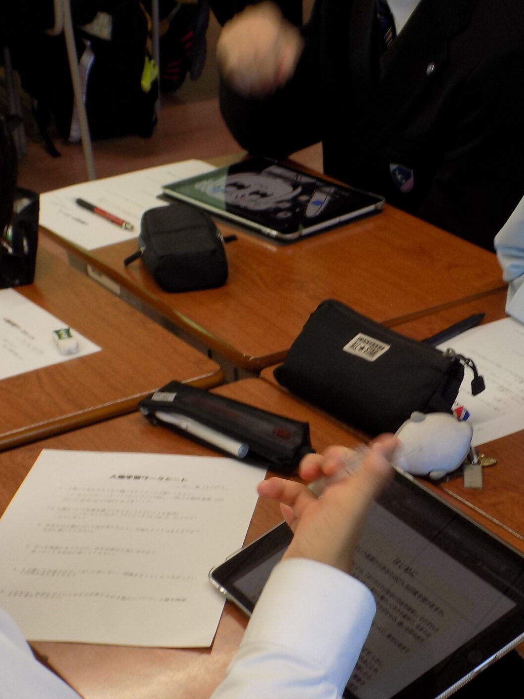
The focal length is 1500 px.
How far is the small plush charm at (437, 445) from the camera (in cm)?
136.2
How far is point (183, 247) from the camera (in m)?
1.740
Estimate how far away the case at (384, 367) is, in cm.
148.6
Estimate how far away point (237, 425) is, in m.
1.389
